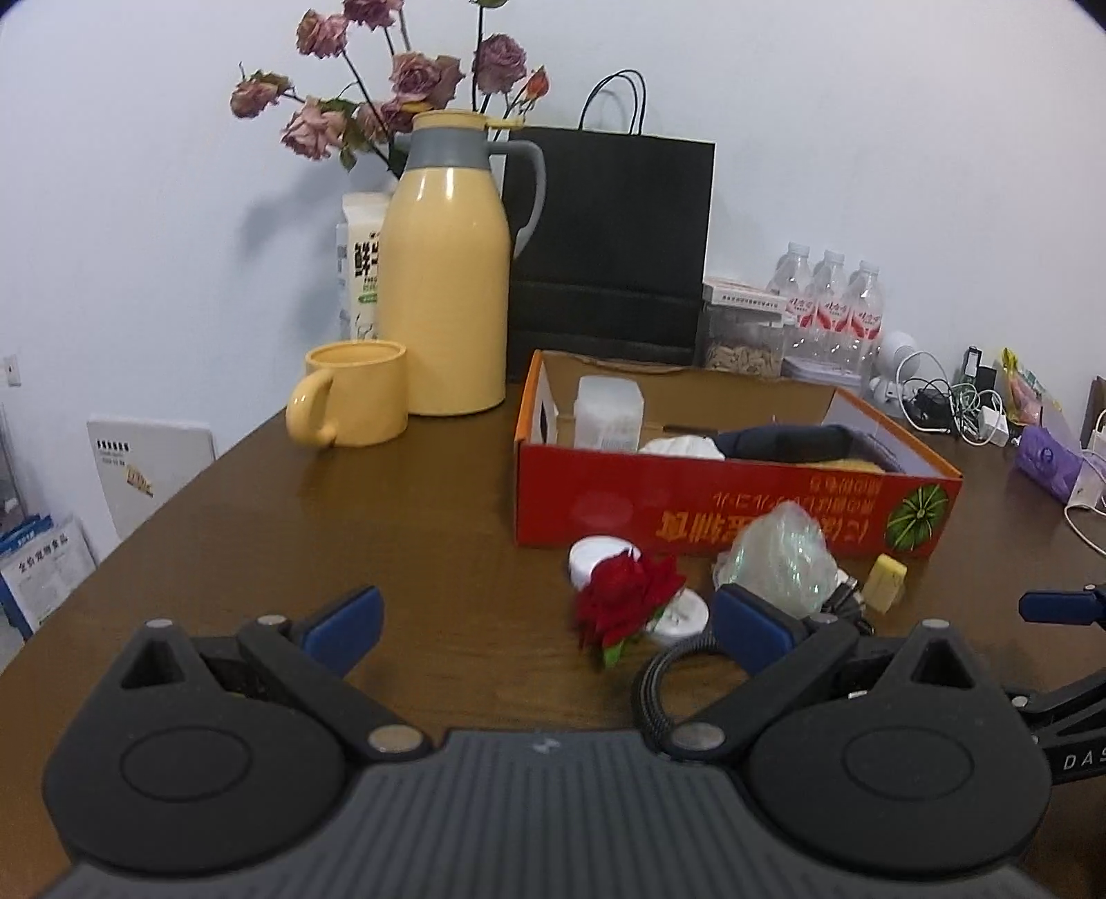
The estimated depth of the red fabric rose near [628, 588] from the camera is 22.2cm.
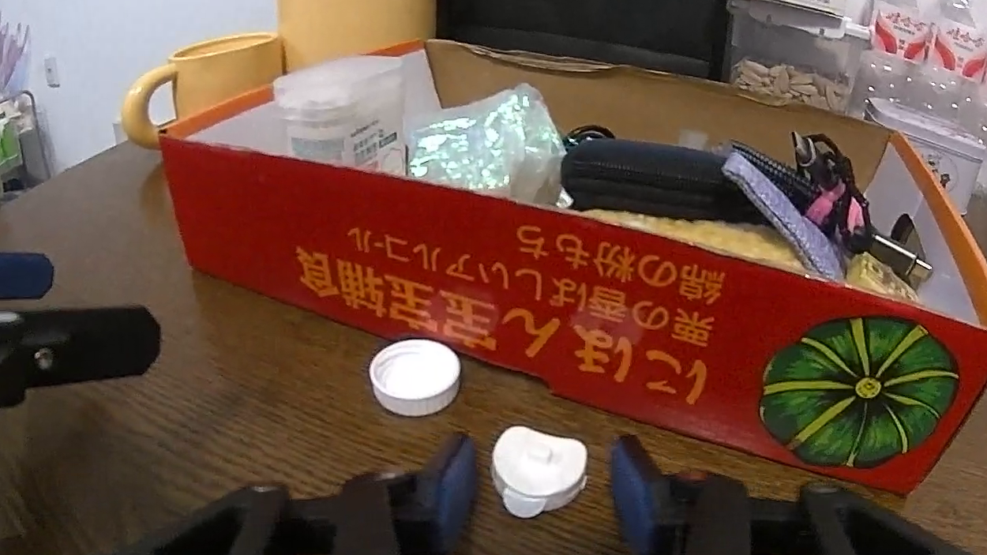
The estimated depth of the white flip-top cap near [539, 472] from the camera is 15.8cm.
